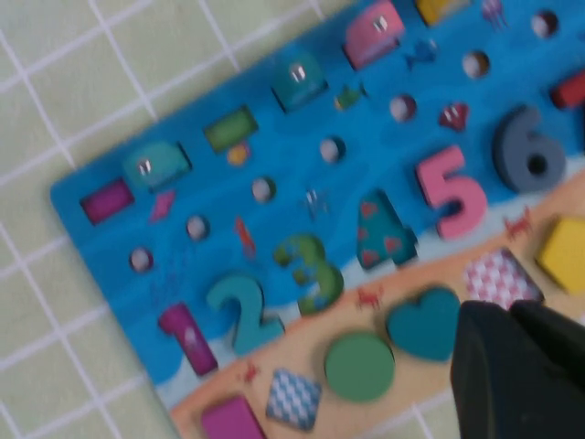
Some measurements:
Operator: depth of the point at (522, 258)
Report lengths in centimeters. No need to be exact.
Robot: 26 cm
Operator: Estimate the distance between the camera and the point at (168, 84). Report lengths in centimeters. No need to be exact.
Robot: 27 cm
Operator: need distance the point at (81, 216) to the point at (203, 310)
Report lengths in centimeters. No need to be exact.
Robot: 7 cm
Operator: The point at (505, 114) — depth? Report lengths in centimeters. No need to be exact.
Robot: 26 cm
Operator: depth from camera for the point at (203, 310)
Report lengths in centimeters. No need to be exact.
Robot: 27 cm
